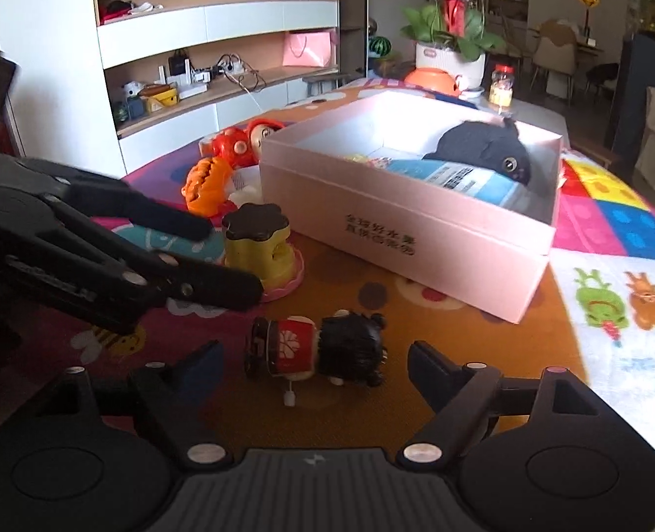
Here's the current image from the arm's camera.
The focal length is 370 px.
Query: In this picture, how far from the camera is the orange bowl at (433, 77)?
Result: About 0.814 m
Query: Estimate depth: the flower pot at (450, 33).
Result: About 1.004 m
Query: is the spot at pixel (252, 225) closer than 0.09 m to the camera
(yes/no)
Result: No
Query: Please tell me the depth of the dark plush at (487, 151) as seen from the camera.
Result: About 0.260 m
Query: In this picture, how far from the camera is the spot at pixel (588, 106)?
Result: About 2.895 m
Query: depth check: the jar at (502, 84) beyond the dark flower lid at (256, 221)? (yes/no)
Result: Yes
Query: What's the depth of the spot at pixel (538, 115) in this frame?
Result: About 1.028 m
Query: how far behind the spot at pixel (85, 474), depth-wise, is the pink box at (413, 227)?
Result: About 0.162 m
